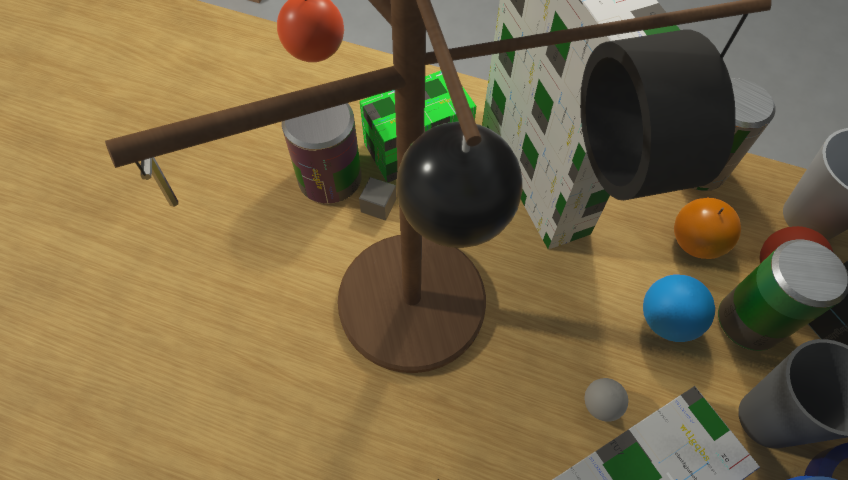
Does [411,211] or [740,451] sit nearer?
[411,211]

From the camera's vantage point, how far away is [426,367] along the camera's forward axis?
24.32 inches

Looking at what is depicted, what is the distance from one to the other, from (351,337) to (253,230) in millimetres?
175

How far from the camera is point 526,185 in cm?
69.5

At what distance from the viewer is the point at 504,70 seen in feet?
2.138

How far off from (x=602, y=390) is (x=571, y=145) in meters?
0.226

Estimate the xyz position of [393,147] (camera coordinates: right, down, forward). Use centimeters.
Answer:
(-3.3, -10.0, 68.3)

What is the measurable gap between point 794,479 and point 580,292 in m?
0.252

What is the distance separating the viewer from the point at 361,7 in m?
1.851

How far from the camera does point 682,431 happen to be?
1.859 ft

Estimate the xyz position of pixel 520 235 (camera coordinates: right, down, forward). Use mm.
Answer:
(107, -5, 705)

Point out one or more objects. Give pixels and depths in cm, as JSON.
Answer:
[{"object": "hex key", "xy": [159, 177], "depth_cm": 34.0}]

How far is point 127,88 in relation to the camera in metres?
0.801

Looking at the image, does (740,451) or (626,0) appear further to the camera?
(740,451)

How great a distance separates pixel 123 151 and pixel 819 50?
201.7 centimetres

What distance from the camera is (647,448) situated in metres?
0.559

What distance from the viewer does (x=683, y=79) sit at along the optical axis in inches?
13.08

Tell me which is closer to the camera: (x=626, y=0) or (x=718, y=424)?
(x=626, y=0)
